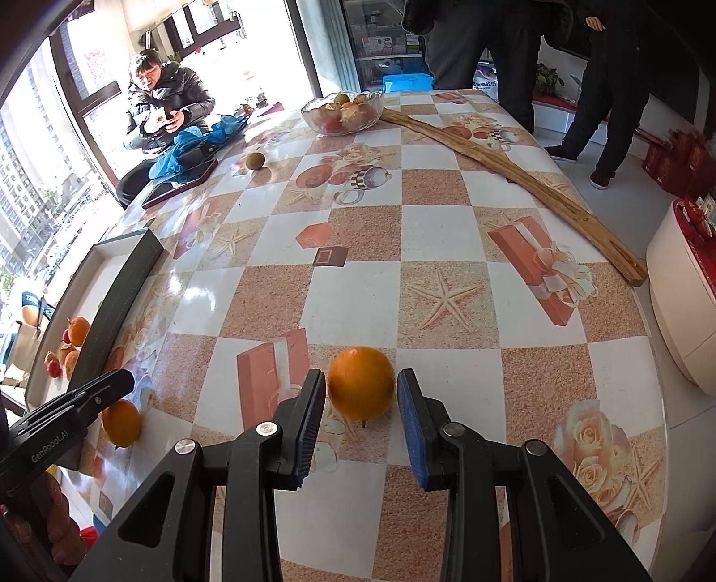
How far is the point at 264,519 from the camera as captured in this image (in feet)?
0.140

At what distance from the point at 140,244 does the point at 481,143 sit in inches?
16.72

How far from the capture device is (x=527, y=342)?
144 mm

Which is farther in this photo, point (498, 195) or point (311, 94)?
point (311, 94)

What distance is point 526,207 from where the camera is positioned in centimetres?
20.5

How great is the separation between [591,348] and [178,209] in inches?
19.23

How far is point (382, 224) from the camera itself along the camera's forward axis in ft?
0.715

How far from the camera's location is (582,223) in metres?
0.169

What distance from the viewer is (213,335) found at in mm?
184

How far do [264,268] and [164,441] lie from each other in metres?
0.157

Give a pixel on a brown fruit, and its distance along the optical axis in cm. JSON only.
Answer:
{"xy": [255, 160], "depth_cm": 31.4}

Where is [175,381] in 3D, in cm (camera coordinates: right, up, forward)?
(-13.9, -5.6, 16.7)

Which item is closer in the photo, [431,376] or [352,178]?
[431,376]

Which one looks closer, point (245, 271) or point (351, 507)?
point (351, 507)

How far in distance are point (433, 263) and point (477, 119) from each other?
311 mm

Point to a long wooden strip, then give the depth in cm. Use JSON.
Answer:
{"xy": [513, 176], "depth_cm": 21.9}

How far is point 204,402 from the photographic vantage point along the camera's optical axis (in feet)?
0.511

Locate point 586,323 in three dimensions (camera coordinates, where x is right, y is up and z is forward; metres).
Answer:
(0.150, -0.012, 0.139)

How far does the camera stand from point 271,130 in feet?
1.408
